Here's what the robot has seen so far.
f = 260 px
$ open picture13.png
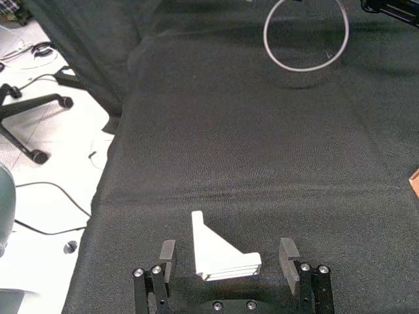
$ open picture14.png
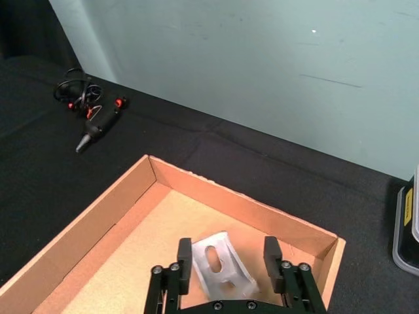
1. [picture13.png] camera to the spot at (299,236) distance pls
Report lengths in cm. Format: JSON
{"value_cm": 19.4}
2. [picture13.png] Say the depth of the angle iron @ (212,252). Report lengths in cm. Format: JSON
{"value_cm": 15.9}
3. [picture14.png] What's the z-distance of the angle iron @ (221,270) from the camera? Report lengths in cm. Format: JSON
{"value_cm": 20.3}
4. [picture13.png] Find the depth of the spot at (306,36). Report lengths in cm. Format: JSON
{"value_cm": 34.2}
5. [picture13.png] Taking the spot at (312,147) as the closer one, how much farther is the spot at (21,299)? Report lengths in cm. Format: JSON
{"value_cm": 21.1}
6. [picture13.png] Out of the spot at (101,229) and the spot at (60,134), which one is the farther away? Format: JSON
{"value": "spot at (60,134)"}
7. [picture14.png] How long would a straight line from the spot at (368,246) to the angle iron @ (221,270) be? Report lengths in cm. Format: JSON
{"value_cm": 13.7}
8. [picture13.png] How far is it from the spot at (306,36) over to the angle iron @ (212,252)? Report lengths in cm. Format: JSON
{"value_cm": 31.4}
